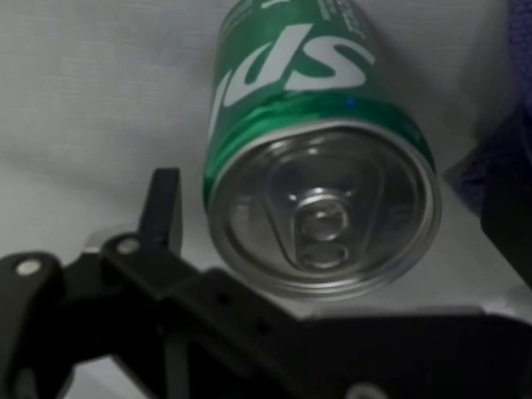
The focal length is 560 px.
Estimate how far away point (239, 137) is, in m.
0.13
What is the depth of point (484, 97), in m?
0.23
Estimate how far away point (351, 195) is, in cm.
13.2
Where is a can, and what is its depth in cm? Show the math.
Location: (323, 199)
Opposite edges: (205, 163), (412, 119)
Size in pixels = √((412 − 205)² + (163 − 119)²) = 212 px
Physical size ≈ 4.9 cm
Distance = focal length × physical size ÷ size in pixels = 560 × 4.9 ÷ 212 = 12.9 cm
